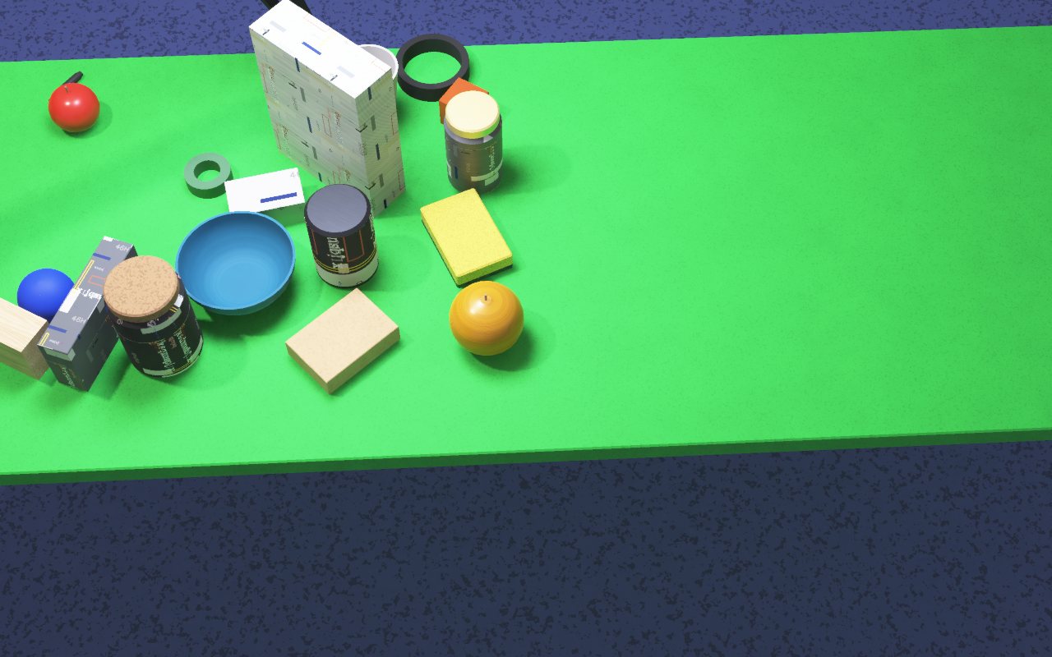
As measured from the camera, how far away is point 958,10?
2.757 m

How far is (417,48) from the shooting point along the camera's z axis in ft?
5.817

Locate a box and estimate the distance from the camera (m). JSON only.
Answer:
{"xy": [343, 340], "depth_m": 1.526}

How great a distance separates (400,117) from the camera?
1.730 m

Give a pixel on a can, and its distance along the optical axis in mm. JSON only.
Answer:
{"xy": [342, 235], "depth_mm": 1503}

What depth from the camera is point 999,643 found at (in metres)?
2.072

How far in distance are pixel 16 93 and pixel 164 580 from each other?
31.04 inches

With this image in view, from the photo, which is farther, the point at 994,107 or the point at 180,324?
the point at 994,107

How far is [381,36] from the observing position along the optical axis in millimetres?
2716

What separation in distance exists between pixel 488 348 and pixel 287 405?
231mm

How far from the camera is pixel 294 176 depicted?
163.0cm

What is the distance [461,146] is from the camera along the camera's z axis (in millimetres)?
1583

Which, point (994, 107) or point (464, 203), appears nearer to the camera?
point (464, 203)

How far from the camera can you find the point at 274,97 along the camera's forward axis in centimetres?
159.6

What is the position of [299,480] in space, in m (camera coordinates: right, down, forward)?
(-0.364, 0.245, 2.210)

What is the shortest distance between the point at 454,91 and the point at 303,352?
397 millimetres

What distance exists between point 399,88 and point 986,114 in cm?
74.4

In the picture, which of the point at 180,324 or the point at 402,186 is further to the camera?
the point at 402,186

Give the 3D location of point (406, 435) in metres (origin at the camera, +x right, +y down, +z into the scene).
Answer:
(-0.130, 0.117, 1.495)
